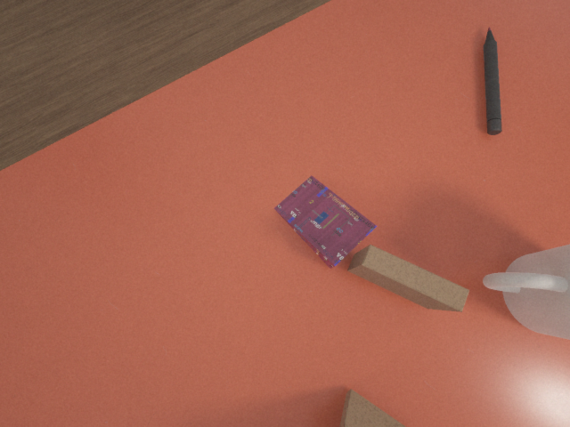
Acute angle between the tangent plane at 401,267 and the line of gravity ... 90 degrees
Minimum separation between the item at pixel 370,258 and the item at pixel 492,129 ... 16 centimeters
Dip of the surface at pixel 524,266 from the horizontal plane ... 87 degrees
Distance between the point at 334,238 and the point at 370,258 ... 5 centimeters
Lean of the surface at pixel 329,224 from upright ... 69 degrees
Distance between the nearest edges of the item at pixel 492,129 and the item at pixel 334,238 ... 15 centimeters
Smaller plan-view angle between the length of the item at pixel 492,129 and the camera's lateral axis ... 84 degrees
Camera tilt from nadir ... 14 degrees
